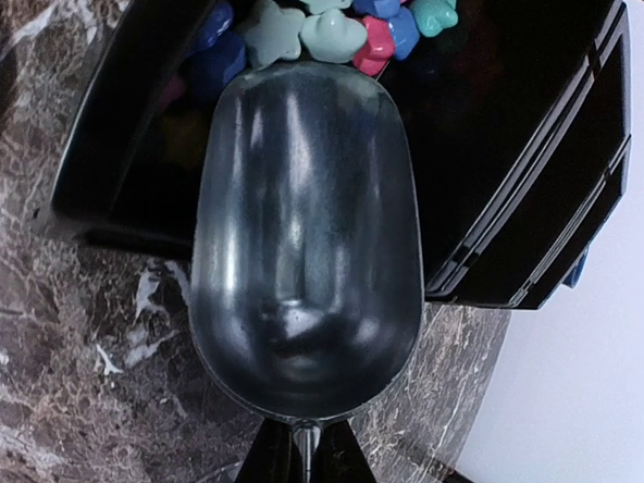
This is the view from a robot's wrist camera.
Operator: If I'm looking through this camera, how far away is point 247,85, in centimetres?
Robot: ~9.6 centimetres
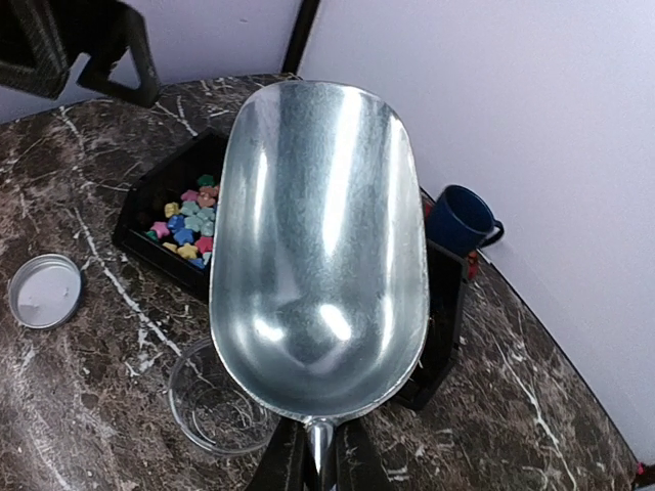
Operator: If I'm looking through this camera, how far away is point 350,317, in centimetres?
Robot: ~10.4 centimetres
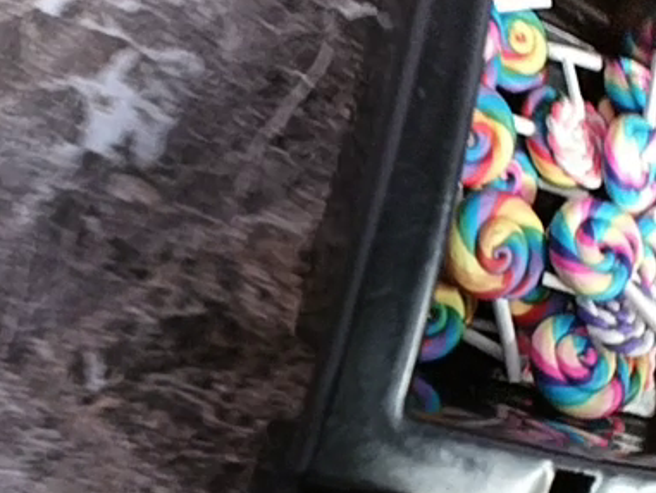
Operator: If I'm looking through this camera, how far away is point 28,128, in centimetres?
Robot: ~12.6 centimetres
